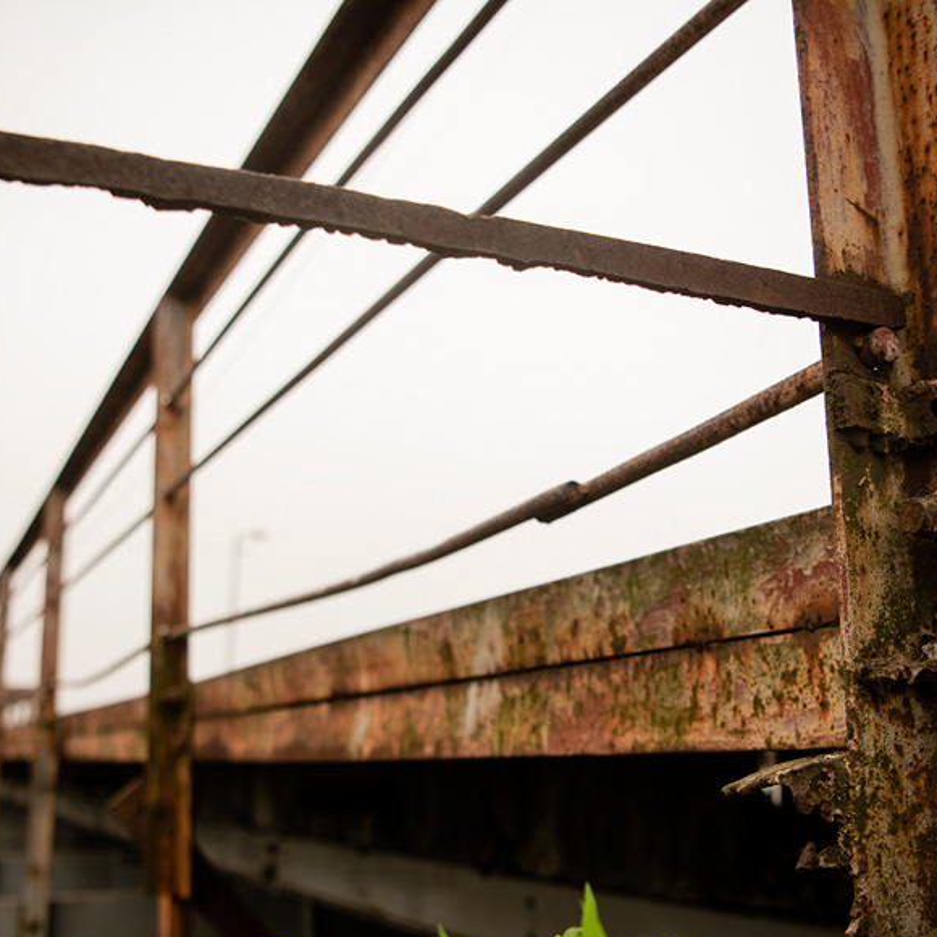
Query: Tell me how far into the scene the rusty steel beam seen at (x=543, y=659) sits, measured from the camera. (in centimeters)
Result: 275.4 cm
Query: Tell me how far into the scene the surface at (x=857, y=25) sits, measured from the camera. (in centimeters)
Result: 211.3 cm
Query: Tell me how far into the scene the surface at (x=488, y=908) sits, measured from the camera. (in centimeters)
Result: 382.0 cm
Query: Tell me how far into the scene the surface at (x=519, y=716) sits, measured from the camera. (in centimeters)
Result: 284.2 cm
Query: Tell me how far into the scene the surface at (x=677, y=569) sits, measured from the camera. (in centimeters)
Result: 240.8 cm
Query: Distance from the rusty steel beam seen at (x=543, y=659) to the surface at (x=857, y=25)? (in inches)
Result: 56.9 in
